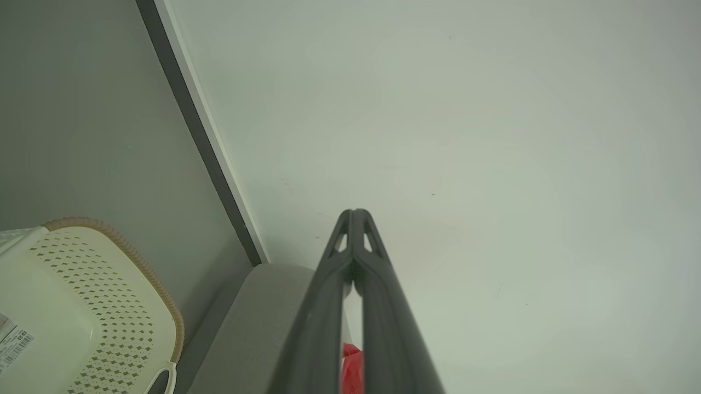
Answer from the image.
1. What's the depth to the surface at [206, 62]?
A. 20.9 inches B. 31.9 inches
A
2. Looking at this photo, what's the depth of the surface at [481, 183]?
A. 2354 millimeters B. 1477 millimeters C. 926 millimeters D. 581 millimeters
D
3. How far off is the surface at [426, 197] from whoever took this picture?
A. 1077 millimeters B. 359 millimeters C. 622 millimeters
C
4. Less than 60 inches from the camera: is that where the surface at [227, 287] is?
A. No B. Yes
B
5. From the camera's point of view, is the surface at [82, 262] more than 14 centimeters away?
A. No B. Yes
B
